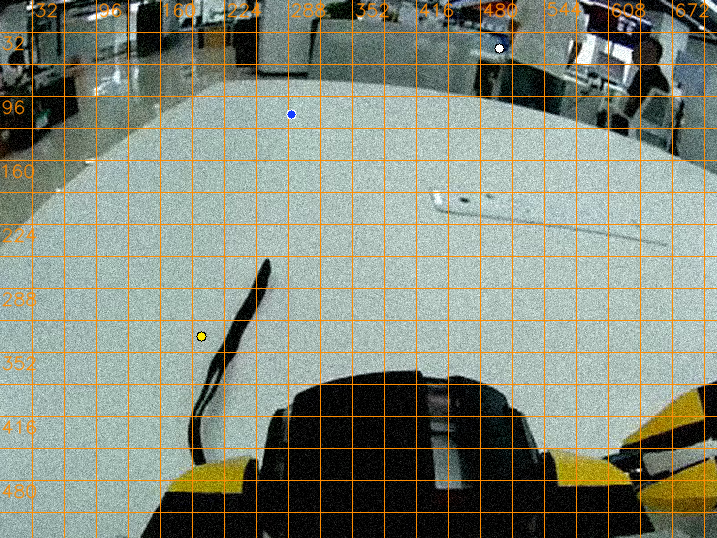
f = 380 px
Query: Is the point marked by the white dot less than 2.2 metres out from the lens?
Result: No.
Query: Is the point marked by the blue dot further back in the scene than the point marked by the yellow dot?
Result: Yes.
